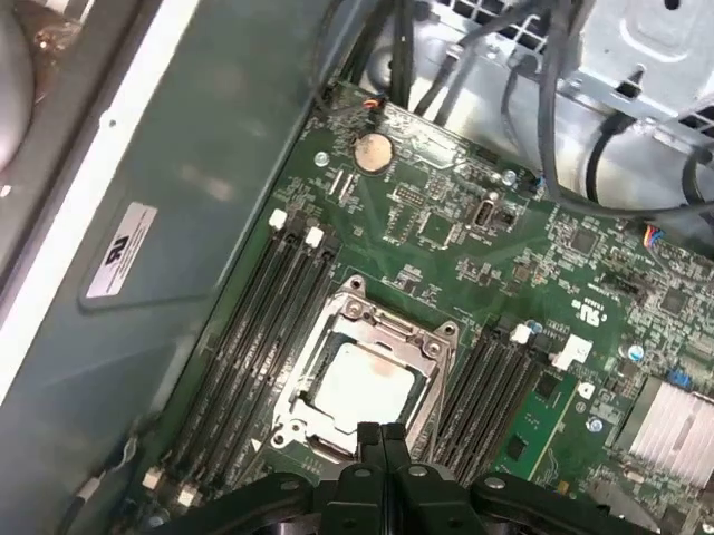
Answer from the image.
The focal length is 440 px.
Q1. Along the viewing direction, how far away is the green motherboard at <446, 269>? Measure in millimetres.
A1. 237 millimetres

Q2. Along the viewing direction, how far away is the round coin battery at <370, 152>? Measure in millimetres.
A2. 232 millimetres

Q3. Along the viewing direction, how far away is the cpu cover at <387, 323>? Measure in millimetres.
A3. 232 millimetres

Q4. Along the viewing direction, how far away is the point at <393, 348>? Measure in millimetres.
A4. 230 millimetres

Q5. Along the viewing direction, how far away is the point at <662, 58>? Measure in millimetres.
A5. 155 millimetres

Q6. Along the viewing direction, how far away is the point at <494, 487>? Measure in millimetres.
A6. 106 millimetres

